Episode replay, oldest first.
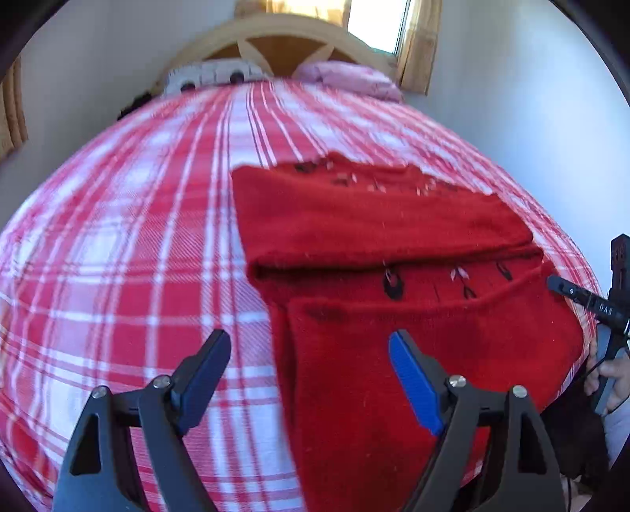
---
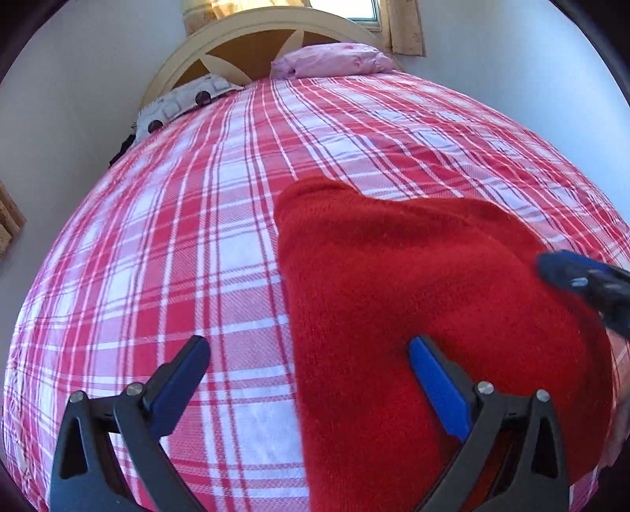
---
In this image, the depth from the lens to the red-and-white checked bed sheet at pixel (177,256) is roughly 9.4 inches.
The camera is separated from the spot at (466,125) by 14.6 inches.
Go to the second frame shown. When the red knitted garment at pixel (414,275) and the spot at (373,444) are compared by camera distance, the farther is the red knitted garment at pixel (414,275).
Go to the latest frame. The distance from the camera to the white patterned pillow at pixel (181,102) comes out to 33.9 inches.
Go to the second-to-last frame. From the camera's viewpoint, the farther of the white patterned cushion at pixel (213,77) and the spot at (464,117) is the spot at (464,117).
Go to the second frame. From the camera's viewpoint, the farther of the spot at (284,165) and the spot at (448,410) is the spot at (284,165).
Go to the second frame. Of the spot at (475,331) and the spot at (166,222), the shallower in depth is the spot at (475,331).
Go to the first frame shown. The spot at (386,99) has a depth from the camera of 45.2 inches.
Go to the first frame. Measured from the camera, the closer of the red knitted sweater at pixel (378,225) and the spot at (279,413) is the spot at (279,413).
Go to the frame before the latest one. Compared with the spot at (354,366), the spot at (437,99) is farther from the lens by 54.3 inches.
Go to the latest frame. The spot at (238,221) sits 10.1 inches from the camera.
